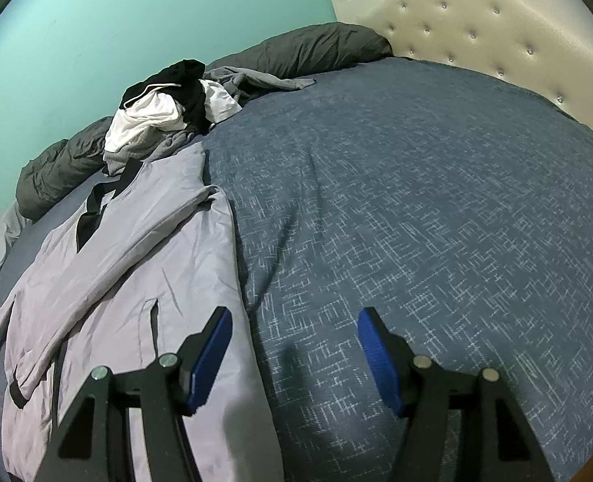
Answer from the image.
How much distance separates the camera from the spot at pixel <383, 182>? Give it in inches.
It's roughly 10.2 inches from the lens.
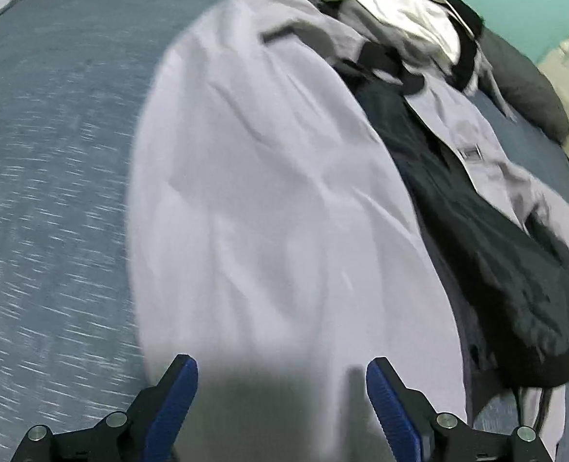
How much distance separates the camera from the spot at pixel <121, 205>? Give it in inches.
It's roughly 7.3 inches from the lens.
